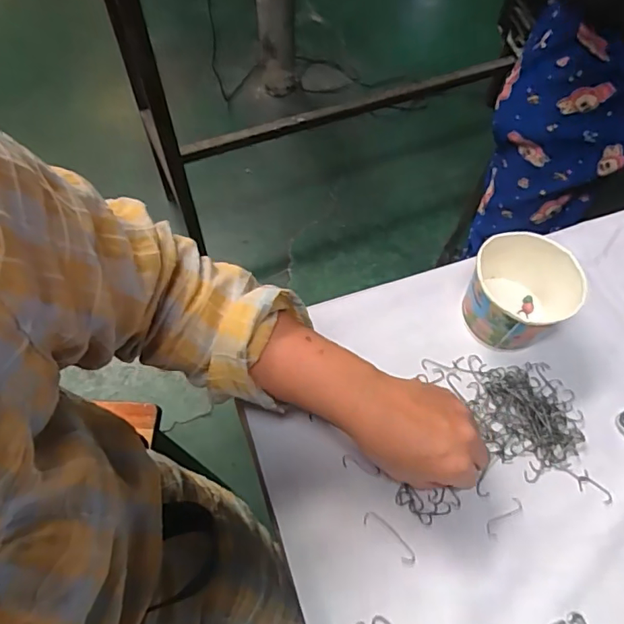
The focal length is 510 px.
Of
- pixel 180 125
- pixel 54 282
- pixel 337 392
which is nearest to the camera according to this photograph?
pixel 54 282

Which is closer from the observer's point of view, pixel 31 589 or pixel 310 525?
pixel 31 589

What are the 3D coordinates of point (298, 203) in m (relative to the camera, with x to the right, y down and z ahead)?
(-0.044, -0.342, 1.597)

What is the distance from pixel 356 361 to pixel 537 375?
0.201m

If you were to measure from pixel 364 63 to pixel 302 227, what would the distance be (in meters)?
0.895

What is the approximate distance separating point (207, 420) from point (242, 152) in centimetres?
94.9

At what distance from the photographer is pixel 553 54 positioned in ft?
2.546

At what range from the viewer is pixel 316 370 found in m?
0.355

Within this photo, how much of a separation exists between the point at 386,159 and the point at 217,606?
4.910 ft

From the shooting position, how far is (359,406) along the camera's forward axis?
13.90 inches

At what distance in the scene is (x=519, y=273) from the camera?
1.622ft

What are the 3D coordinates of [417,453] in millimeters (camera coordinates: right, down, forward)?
(73, 98, 349)

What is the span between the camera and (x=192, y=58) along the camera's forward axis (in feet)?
6.091

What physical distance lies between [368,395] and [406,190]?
1345 millimetres

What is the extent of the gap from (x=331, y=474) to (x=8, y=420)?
0.276 metres

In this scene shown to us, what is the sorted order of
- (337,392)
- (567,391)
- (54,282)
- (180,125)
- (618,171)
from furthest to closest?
(180,125) → (618,171) → (567,391) → (337,392) → (54,282)

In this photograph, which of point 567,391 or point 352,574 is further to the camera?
point 567,391

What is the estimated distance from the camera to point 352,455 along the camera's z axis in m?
0.431

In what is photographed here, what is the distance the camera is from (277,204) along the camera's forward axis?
5.278 ft

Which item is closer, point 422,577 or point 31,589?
point 31,589

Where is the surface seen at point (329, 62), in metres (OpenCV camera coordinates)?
(0.068, -0.949, 1.919)

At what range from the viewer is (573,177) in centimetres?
83.0

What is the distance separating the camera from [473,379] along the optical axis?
1.528ft
